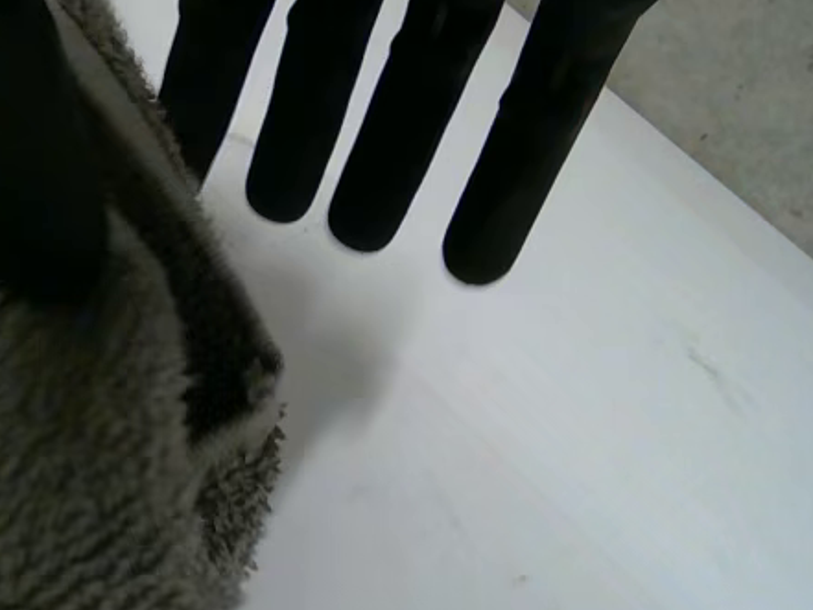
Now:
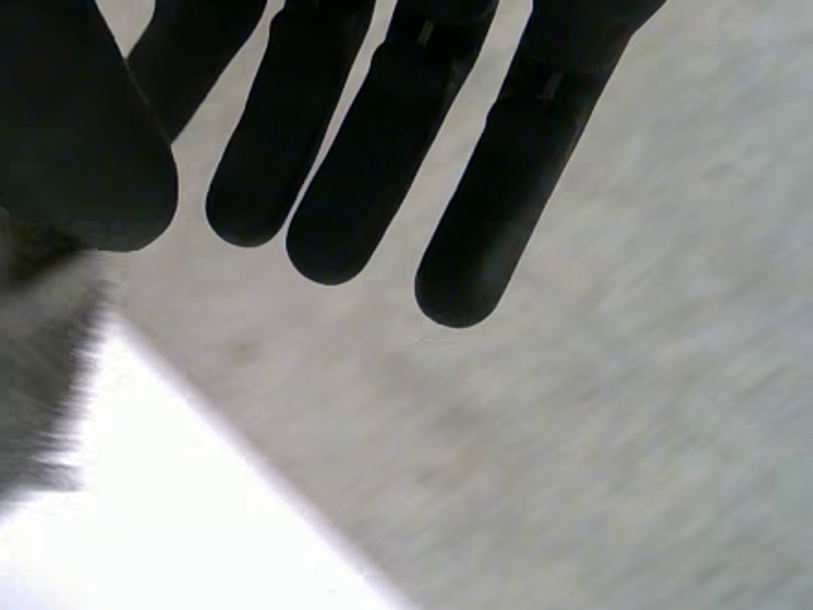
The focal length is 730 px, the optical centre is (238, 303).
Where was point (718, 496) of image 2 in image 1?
out of view
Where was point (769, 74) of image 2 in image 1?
out of view
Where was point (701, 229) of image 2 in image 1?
out of view
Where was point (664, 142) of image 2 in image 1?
out of view
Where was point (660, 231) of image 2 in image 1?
out of view
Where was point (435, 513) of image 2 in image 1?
out of view
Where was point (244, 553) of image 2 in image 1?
[609, 137]
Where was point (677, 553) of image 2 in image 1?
out of view
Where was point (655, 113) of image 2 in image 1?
out of view
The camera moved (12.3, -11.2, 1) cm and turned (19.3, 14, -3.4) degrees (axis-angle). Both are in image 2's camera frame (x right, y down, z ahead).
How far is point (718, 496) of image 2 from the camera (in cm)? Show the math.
Same point in image 1: out of view, so can't triangulate
Depth by eye ≈ 58.4 cm
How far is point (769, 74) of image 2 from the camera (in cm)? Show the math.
Same point in image 1: out of view, so can't triangulate
Depth by eye ≈ 55.3 cm
